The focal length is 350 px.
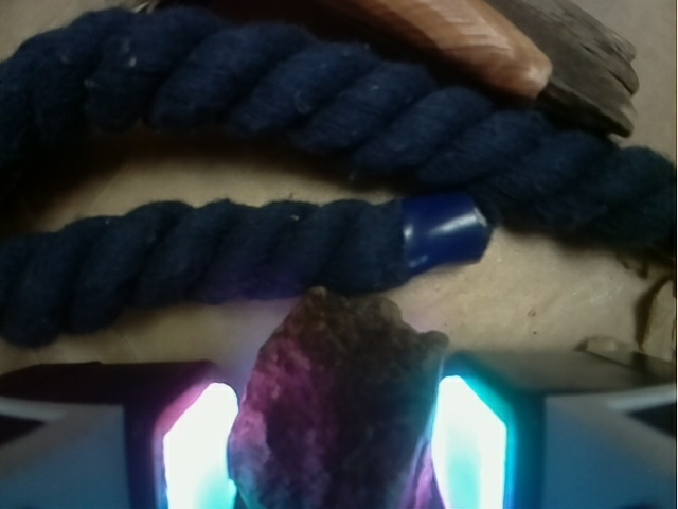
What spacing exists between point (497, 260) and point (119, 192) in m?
0.074

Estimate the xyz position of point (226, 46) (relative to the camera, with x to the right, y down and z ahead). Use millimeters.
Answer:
(-14, -30, 48)

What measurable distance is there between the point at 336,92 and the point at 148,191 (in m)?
0.043

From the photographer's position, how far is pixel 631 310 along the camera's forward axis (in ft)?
0.197

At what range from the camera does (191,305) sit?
0.222 ft

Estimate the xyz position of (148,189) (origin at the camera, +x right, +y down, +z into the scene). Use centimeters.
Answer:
(-3.5, -1.4, 6.9)

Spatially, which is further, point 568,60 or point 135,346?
point 135,346

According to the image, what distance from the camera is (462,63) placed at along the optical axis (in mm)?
48

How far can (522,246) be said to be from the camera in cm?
6.2

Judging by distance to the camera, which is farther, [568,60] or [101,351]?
[101,351]

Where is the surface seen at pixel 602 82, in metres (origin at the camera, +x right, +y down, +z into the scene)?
(0.041, -0.026, 0.047)

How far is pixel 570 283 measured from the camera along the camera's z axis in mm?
61

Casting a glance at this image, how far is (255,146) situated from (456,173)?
0.037 m

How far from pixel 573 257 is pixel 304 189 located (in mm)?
51

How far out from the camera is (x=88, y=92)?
5.0 centimetres

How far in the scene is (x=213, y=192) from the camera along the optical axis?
68mm

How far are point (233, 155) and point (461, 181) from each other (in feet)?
0.138

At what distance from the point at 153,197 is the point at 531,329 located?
7.6 centimetres

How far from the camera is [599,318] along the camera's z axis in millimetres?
60

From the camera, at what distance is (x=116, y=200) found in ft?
0.228
